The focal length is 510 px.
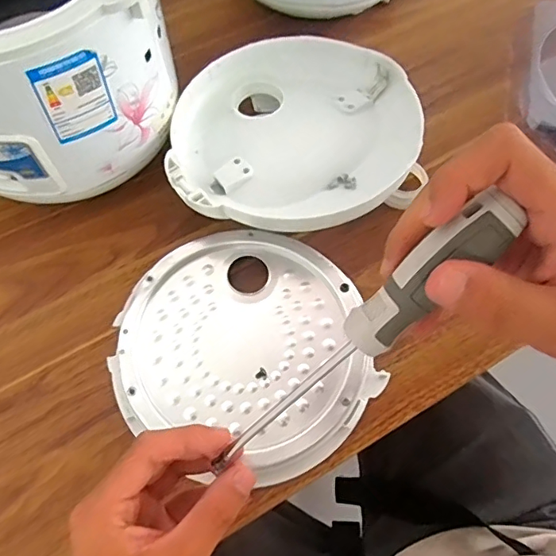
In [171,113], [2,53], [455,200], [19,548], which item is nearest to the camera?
[455,200]

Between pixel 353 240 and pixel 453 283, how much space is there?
0.243 meters

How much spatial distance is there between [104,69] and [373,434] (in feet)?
1.036

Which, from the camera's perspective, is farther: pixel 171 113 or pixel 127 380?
pixel 171 113

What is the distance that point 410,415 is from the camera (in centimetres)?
38.2

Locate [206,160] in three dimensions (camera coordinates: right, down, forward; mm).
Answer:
(-62, -102, 447)

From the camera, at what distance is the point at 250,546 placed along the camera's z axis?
50.0 cm

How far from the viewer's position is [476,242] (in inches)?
7.98

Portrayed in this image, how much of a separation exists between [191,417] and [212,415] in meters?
0.015

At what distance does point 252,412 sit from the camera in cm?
37.2

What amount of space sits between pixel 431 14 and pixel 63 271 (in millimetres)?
483

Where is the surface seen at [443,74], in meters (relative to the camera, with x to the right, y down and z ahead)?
(0.169, -0.207, 0.523)

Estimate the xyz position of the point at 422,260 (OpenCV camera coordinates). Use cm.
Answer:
(5.9, -0.7, 20.9)

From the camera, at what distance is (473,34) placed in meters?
0.569

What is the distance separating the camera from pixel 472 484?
49.6 centimetres

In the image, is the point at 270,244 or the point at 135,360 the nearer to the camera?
the point at 135,360

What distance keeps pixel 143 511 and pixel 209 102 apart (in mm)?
344

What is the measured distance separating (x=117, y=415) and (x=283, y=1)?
1.438 feet

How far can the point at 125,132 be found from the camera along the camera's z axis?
394 millimetres

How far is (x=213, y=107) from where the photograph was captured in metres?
0.471

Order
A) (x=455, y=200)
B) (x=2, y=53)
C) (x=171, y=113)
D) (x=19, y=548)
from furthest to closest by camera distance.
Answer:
(x=171, y=113) > (x=19, y=548) > (x=2, y=53) > (x=455, y=200)

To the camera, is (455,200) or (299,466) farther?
(299,466)

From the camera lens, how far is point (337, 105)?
0.463 metres
